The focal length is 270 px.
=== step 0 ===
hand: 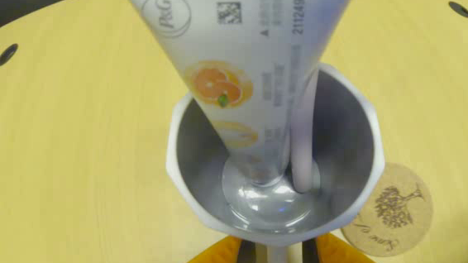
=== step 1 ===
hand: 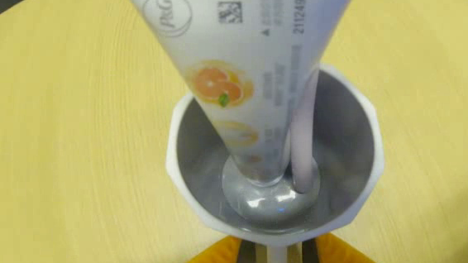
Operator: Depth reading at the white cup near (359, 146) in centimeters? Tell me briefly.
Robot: Depth: 10.0cm.
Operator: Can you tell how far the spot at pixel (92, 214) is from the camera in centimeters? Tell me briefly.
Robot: It's about 20.1cm away.
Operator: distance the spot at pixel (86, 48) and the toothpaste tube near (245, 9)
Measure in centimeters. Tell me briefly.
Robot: It's about 30.4cm.
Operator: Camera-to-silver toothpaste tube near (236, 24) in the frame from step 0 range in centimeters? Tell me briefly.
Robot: I'd say 4.4cm.
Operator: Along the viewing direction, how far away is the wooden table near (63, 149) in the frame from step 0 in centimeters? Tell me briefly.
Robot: I'd estimate 25.4cm.
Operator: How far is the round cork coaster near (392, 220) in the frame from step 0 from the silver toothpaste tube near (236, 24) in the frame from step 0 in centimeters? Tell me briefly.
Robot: Straight line: 23.6cm.
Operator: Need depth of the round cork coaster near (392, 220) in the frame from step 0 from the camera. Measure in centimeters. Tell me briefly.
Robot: The depth is 19.5cm.
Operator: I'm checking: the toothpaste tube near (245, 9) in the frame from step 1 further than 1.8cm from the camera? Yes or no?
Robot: yes
